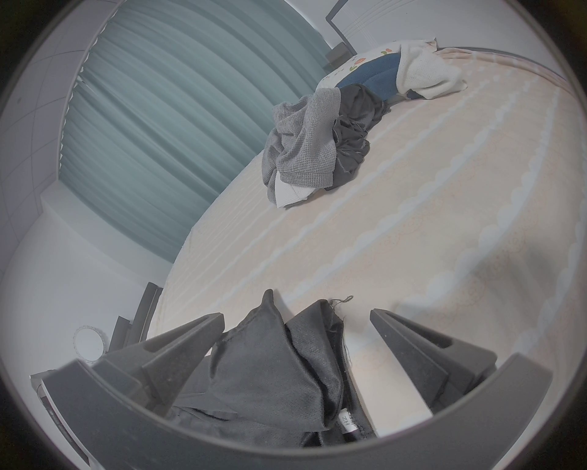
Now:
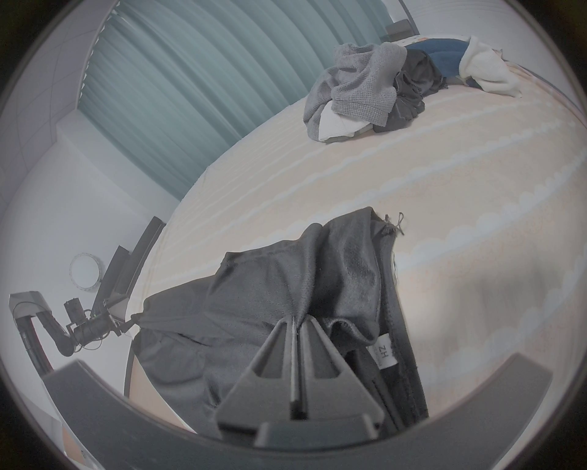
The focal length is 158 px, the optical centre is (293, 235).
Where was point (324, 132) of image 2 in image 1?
[280, 200]
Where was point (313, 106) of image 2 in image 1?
[268, 171]
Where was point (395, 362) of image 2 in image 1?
[355, 428]
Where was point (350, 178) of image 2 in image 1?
[307, 252]
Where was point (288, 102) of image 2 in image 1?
[254, 151]
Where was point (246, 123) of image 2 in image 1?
[219, 178]
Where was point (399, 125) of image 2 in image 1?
[346, 179]
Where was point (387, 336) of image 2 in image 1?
[346, 410]
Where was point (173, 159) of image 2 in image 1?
[158, 223]
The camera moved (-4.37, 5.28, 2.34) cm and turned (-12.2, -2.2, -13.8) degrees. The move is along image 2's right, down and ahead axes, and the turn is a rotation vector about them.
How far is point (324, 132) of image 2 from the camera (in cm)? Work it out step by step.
Match in image 1: (280, 200)
Lens distortion: too large to triangulate
Depth by eye ≈ 23.9 cm
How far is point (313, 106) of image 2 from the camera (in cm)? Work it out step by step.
Match in image 1: (268, 171)
Lens distortion: too large to triangulate
Depth by eye ≈ 27.6 cm
